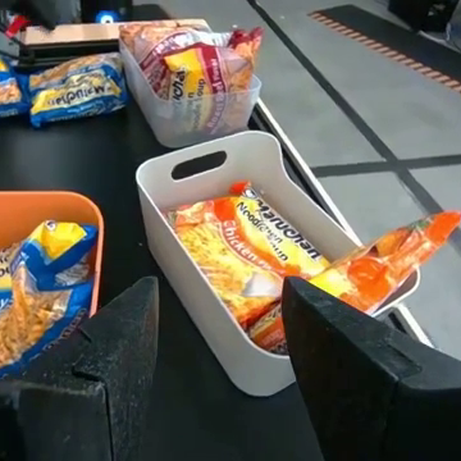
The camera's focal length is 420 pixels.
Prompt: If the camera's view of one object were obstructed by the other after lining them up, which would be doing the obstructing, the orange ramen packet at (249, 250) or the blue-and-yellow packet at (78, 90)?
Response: the orange ramen packet

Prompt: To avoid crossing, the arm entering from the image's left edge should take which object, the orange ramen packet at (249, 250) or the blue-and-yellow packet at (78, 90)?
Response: the blue-and-yellow packet

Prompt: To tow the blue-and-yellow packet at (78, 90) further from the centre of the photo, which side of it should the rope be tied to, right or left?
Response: left

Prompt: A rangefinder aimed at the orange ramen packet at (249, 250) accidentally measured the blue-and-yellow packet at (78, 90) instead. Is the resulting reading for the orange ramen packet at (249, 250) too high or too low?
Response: too high

